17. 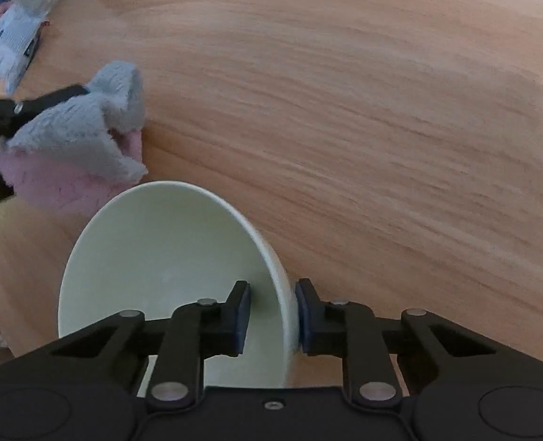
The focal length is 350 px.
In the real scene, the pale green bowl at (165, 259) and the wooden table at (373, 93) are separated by 0.14m, point to point.
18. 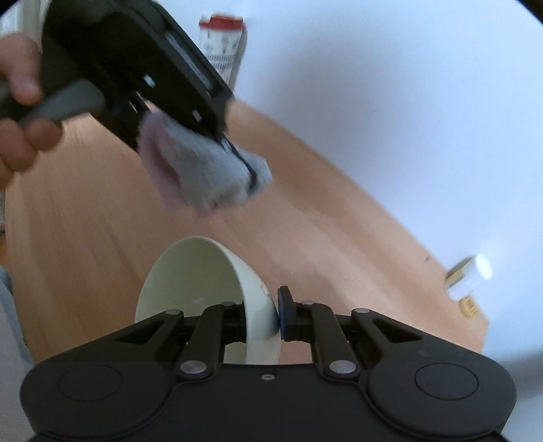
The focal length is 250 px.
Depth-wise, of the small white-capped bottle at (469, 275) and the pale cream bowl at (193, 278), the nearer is the pale cream bowl.
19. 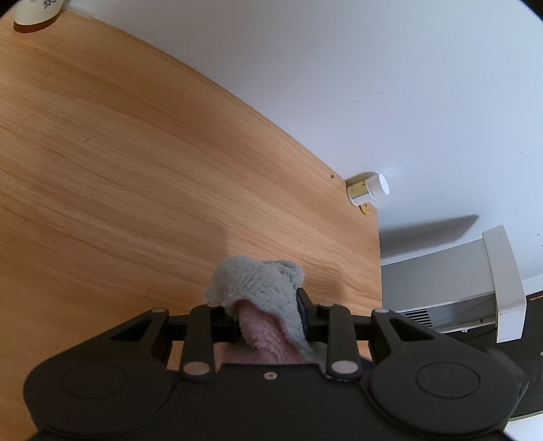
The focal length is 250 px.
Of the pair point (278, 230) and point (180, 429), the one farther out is point (278, 230).
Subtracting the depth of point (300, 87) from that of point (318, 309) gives -0.19m.
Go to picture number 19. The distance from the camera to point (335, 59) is 0.24m.
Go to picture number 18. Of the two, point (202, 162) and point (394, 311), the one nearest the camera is point (202, 162).
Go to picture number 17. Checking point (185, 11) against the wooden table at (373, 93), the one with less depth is the wooden table at (373, 93).
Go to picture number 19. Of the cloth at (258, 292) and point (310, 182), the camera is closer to the cloth at (258, 292).
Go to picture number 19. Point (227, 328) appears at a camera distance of 0.10m.
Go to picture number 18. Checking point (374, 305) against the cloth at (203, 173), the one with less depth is the cloth at (203, 173).
